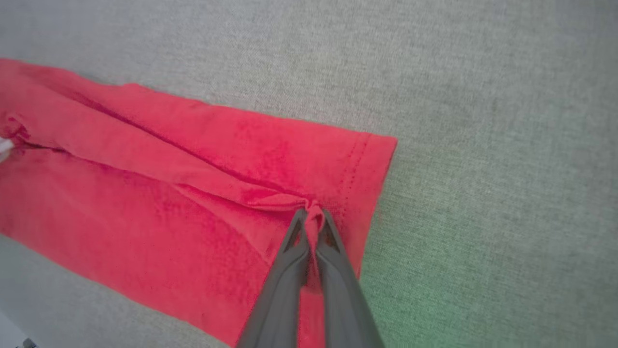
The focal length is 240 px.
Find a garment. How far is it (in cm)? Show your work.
Location: (145, 193)
Endpoints: (155, 308), (198, 101)
Size in pixels = sqrt((198 - 155)^2 + (308 - 101)^2) = 211 px
Actual size ≈ 12.7 cm
Distance = focal length * actual size / size in pixels = 240 * 12.7 / 211 = 14.4 cm
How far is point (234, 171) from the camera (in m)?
0.132
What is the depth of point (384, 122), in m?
0.131
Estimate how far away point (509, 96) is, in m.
0.123
